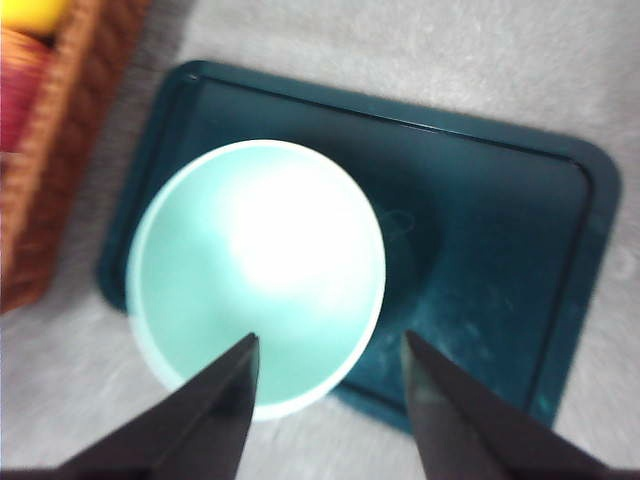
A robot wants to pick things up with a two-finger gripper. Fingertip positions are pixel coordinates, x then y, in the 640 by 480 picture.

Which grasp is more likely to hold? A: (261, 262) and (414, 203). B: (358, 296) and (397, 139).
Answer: A

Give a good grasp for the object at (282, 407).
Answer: [[281, 256], [300, 138]]

